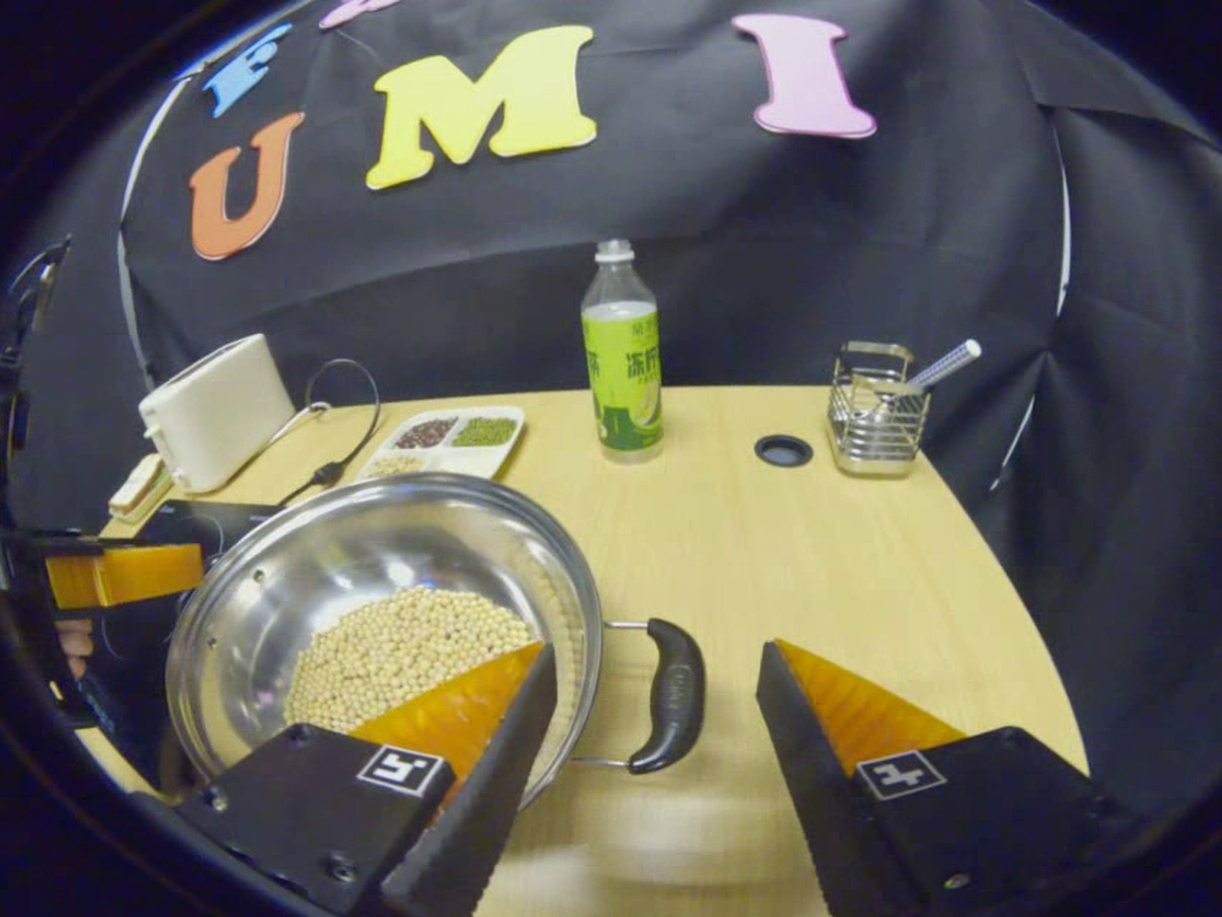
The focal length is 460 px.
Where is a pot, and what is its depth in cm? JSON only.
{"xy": [419, 529], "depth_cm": 27.7}
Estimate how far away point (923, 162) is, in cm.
43.9
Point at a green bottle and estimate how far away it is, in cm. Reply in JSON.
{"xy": [618, 308], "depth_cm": 33.9}
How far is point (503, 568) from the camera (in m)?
0.265
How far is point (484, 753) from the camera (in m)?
0.081
